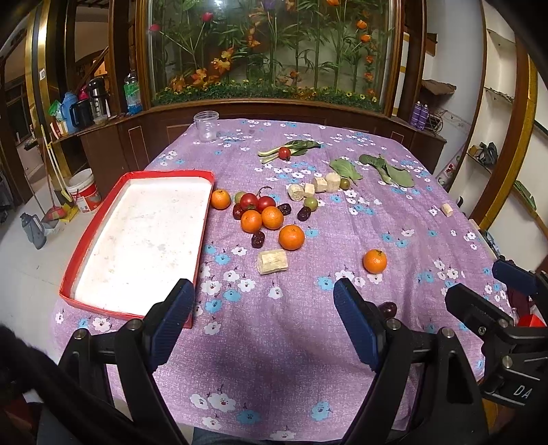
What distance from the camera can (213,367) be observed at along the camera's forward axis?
0.174 metres

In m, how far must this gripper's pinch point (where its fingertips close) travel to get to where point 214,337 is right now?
0.125

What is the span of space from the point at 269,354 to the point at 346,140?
704mm

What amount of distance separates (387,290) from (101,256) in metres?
0.433

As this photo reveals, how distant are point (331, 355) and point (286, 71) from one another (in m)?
1.555

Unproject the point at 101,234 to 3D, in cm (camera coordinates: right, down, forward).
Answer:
(-28.4, 1.8, 29.0)

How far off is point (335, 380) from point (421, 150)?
71.07 inches

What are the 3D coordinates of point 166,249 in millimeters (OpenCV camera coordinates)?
(-143, 37, 287)

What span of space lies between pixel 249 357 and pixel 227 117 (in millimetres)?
1430

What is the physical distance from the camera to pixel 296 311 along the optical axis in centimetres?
23.3

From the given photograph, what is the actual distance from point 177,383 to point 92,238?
26.6 cm

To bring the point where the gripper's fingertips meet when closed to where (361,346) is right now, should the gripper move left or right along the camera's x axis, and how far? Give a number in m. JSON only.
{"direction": "right", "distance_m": 0.042}

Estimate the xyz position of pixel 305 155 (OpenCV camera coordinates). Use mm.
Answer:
(113, -185, 539)

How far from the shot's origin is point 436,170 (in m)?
1.367

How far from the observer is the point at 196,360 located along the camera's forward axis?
0.586 ft

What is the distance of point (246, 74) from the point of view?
1.180 m

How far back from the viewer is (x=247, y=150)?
0.548 meters

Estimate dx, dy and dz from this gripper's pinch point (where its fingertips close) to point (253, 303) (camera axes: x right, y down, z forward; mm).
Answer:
(-11, 59, 108)

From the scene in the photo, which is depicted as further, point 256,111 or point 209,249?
point 256,111

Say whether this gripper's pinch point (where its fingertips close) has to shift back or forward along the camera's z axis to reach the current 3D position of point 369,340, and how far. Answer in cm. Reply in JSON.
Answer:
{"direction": "back", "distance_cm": 6.4}

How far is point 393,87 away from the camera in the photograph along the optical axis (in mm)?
1111

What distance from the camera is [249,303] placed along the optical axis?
0.782 feet

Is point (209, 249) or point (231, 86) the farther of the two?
point (231, 86)

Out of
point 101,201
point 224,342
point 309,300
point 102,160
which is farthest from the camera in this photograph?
point 101,201

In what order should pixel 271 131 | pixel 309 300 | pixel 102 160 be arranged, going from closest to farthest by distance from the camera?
pixel 309 300, pixel 271 131, pixel 102 160

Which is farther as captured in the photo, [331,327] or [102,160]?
[102,160]

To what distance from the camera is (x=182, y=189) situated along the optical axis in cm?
39.6
